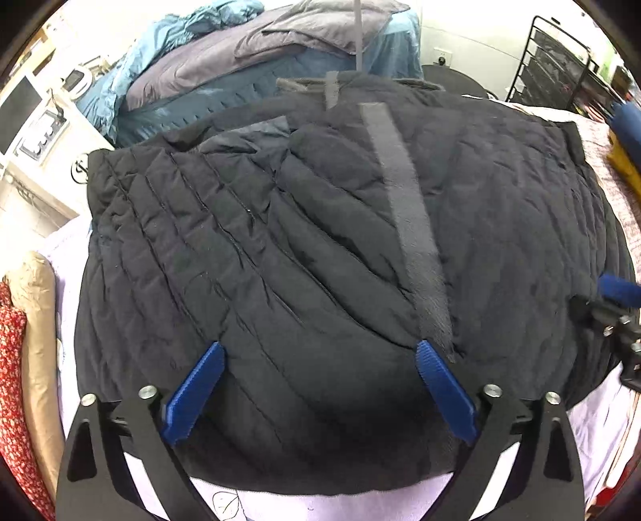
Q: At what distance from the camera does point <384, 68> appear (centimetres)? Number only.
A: 48.0
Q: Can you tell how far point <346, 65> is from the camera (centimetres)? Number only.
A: 45.0
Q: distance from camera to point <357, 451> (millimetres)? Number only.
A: 91
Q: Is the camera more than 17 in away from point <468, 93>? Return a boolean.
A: true
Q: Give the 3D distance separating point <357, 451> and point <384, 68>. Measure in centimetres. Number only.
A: 74.6
